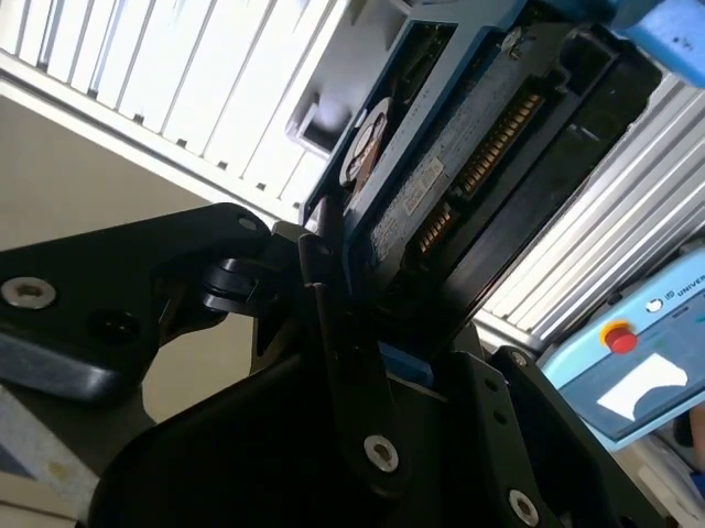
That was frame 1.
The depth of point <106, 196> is 16 inches.
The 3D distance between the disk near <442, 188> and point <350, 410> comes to 2 inches.
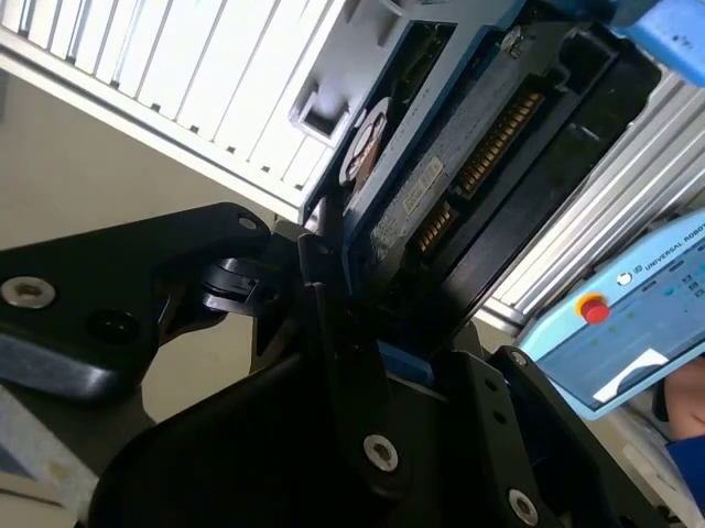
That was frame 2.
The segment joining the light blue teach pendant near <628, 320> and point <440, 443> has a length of 22 inches.
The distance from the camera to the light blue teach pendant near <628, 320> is 21 inches.
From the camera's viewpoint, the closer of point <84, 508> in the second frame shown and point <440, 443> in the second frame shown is point <84, 508> in the second frame shown.
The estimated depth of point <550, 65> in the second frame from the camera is 3 inches.
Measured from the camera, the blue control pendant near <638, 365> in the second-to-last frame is 20 inches away.
